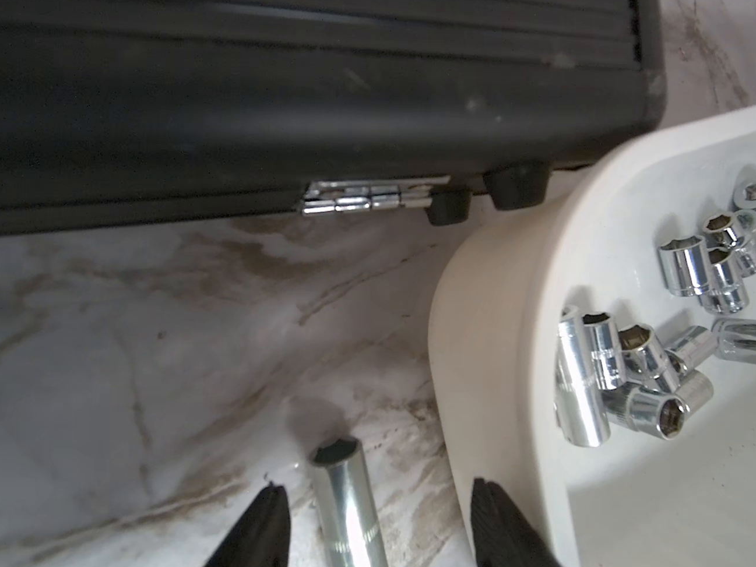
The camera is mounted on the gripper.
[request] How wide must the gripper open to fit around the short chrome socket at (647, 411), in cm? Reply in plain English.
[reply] The short chrome socket at (647, 411) measures 1.5 cm across.
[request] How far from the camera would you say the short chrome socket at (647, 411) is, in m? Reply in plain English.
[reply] The z-distance from the camera to the short chrome socket at (647, 411) is 0.147 m.
